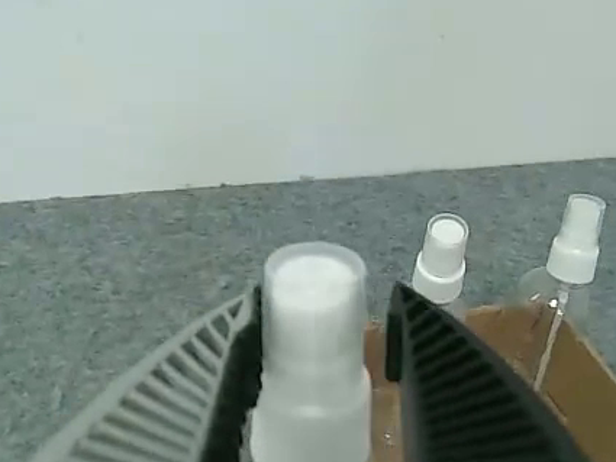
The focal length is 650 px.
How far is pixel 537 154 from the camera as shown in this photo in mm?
564

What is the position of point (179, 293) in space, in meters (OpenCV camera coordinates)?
(-0.077, 0.037, 0.395)

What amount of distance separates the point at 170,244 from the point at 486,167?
265 mm

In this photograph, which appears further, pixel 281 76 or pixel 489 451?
pixel 281 76

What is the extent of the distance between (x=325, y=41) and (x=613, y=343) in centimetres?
27.6

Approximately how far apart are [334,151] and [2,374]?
286 millimetres

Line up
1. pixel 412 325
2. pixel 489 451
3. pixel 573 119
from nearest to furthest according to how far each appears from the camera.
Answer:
pixel 489 451 < pixel 412 325 < pixel 573 119

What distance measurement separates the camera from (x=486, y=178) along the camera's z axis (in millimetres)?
519

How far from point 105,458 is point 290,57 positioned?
0.408 m

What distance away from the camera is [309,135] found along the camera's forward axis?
20.03 inches

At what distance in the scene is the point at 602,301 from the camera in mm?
422

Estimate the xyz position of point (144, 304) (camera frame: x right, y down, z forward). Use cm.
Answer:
(-9.5, 4.3, 38.6)

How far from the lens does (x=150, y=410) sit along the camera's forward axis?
93 millimetres

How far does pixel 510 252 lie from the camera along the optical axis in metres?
0.455

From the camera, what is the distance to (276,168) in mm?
516

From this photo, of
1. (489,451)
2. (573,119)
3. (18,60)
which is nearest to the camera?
(489,451)

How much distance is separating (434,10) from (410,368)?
406mm

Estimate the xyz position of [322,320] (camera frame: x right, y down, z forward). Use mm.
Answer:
(3, 16, 118)

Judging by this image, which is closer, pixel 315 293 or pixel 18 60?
pixel 315 293

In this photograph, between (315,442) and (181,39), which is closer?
(315,442)

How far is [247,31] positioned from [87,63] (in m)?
0.107

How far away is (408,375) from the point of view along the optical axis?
0.102m

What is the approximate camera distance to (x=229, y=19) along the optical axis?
436 mm
